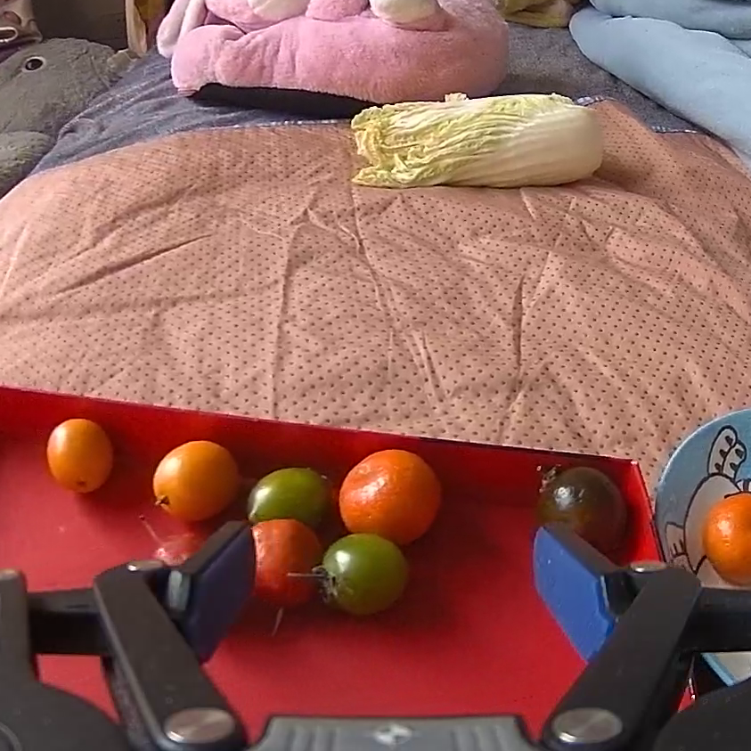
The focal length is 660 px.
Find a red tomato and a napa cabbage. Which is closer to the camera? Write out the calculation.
Red tomato: pixel (285, 559), depth ≈ 23.0 cm
Napa cabbage: pixel (478, 141), depth ≈ 50.2 cm
Depths: 23.0 < 50.2
Answer: red tomato
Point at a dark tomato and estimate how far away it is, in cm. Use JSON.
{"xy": [583, 502], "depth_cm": 25.5}
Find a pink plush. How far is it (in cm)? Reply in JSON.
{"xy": [331, 28], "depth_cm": 58.2}
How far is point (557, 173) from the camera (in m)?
0.52
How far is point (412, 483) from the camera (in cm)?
25.4
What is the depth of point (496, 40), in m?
0.61
